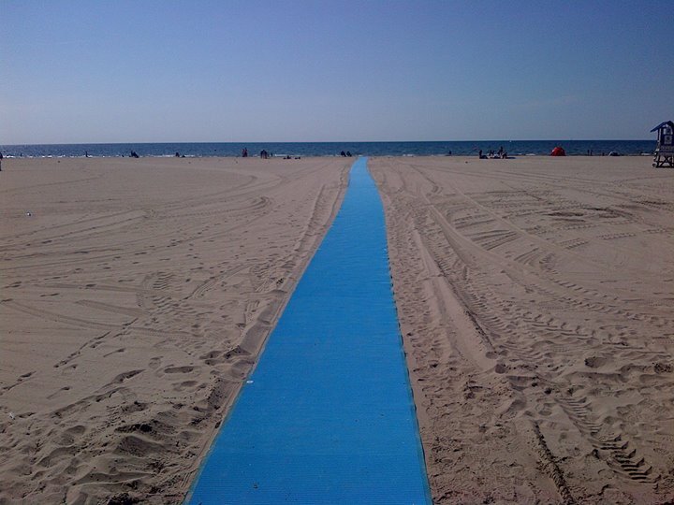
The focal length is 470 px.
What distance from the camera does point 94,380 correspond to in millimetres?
4180

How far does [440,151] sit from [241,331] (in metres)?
70.7

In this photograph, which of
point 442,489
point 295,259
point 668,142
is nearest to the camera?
point 442,489

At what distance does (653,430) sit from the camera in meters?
3.41

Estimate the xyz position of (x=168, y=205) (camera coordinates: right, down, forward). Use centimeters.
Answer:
(-537, -151, 1497)

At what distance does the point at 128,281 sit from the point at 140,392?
352cm

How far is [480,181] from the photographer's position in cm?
2050

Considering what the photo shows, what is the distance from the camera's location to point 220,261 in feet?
26.8

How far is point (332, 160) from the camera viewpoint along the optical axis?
4316 centimetres

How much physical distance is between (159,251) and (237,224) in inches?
114

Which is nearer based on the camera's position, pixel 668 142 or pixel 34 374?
pixel 34 374

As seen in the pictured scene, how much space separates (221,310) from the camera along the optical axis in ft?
19.1

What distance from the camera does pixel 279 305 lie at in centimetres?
596

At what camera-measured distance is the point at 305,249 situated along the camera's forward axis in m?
8.91

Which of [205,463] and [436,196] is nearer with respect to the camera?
[205,463]

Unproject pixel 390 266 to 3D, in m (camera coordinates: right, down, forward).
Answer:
(0.88, 0.24, 7.64)

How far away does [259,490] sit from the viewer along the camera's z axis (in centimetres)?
290

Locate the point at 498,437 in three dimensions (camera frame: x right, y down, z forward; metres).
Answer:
(1.16, 1.32, 3.35)

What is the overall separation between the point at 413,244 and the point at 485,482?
21.5 ft

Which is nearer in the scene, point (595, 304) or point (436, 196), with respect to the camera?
point (595, 304)

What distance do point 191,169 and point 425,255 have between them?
85.2ft

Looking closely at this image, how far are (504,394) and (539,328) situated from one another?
161 cm

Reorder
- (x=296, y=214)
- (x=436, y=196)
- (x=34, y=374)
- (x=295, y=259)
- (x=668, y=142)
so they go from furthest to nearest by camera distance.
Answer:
(x=668, y=142), (x=436, y=196), (x=296, y=214), (x=295, y=259), (x=34, y=374)
